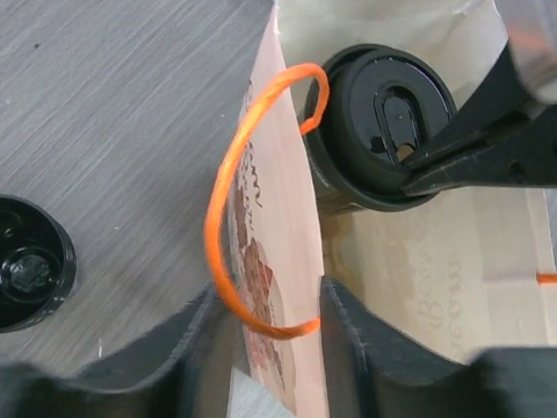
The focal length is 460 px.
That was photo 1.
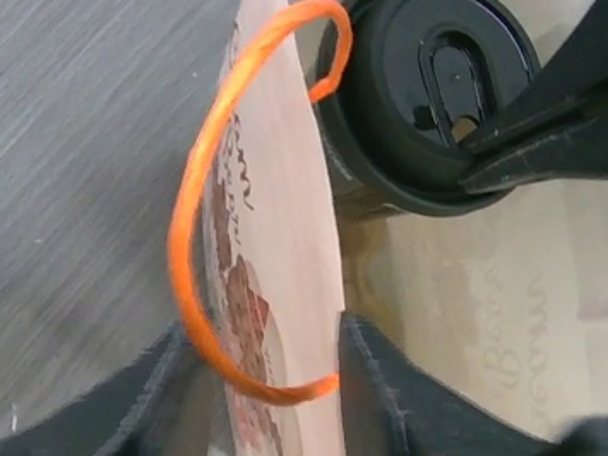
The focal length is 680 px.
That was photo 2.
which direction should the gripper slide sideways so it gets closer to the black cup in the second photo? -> Right.
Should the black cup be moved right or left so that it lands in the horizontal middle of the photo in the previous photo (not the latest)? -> Left.
